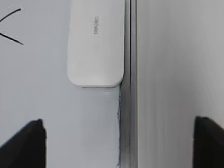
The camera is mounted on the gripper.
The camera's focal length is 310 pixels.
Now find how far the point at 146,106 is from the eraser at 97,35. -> 9.6 centimetres
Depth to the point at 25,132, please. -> 10.5 centimetres
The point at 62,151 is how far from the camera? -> 32.5 centimetres
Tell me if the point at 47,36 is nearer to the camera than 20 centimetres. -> nope
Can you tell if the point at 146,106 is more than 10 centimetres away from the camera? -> yep
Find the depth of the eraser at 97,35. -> 35.1 centimetres
